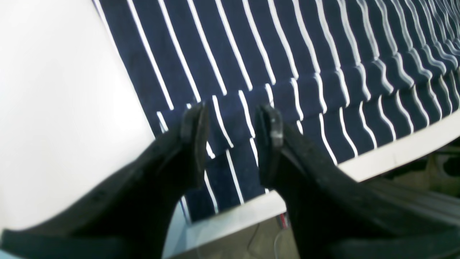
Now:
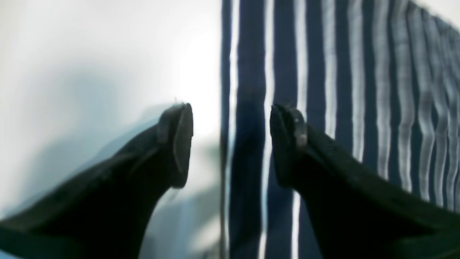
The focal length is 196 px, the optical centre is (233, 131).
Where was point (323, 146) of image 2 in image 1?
on the gripper
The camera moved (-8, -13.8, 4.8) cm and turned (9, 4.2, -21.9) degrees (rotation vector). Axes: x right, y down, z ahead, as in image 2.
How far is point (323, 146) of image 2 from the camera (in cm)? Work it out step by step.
Same point in image 1: it moves with the camera, so can't triangulate
Depth by eye ≈ 7.3 cm
